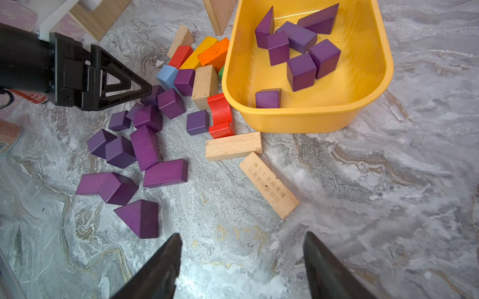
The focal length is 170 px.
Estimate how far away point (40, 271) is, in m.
0.23
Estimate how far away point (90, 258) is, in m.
0.22
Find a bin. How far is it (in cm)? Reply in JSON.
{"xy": [298, 121], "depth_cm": 17.3}
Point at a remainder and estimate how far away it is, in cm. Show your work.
Position in the image: (145, 148)
Edge pixels: (140, 127), (151, 166)
Size in the image = sqrt((151 - 140)^2 + (166 - 127)^2) = 41 px
True size: about 6.3 cm
Distance = focal length * true size / size in the image = 170 * 6.3 / 41 = 26.1 cm
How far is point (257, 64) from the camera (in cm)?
27.8
